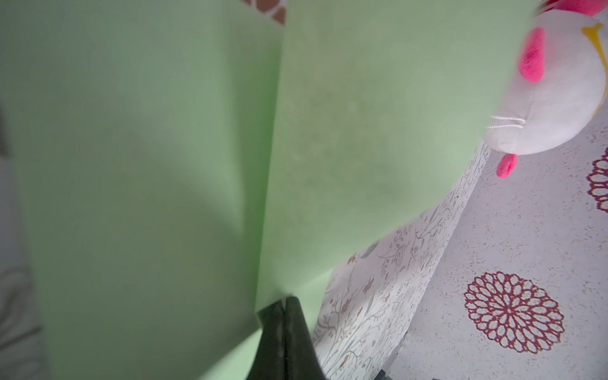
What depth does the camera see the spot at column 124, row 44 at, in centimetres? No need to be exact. 4 cm
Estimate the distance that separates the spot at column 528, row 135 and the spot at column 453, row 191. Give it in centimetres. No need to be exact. 15 cm
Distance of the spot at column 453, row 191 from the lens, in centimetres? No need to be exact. 34 cm
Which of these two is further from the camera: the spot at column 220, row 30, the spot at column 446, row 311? The spot at column 446, row 311
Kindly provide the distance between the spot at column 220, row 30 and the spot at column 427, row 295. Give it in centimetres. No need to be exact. 82 cm
